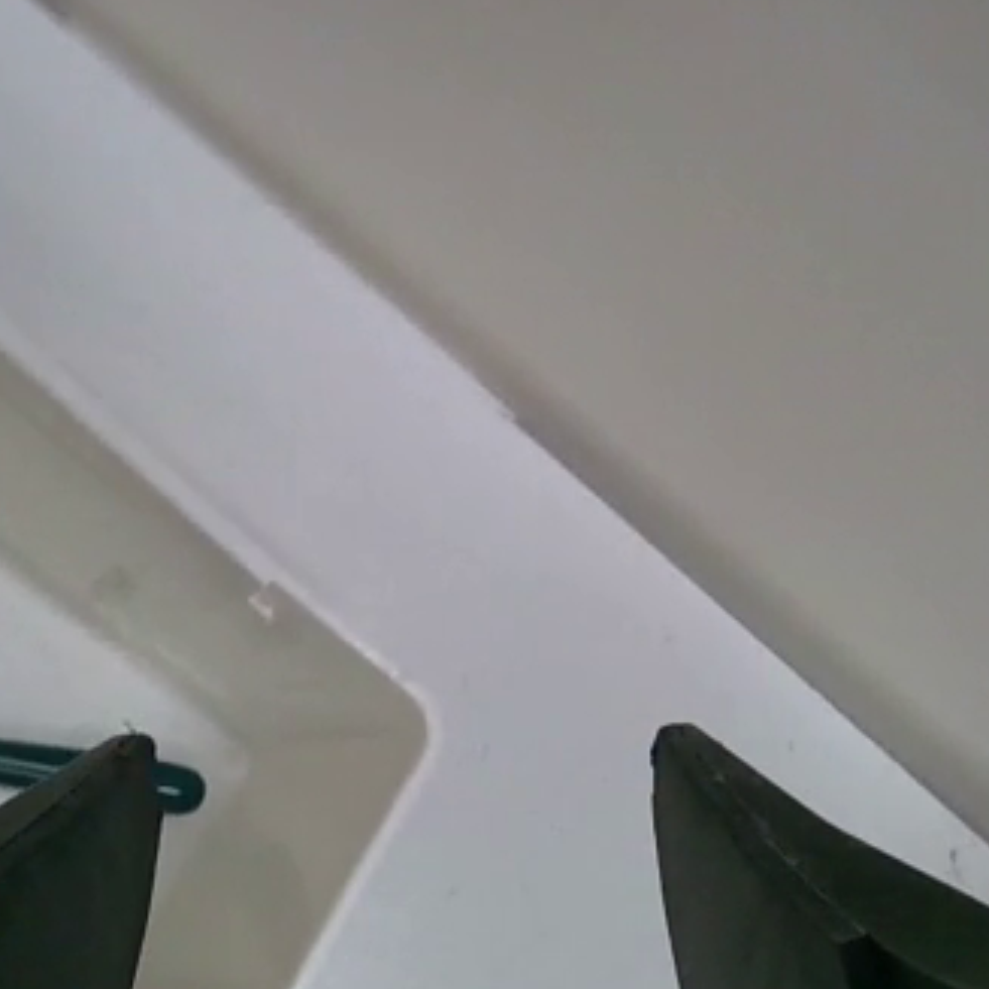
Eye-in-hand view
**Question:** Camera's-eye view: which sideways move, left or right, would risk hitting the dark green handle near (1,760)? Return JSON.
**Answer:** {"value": "left"}

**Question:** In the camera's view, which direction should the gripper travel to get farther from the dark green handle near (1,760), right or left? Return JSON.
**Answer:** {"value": "right"}

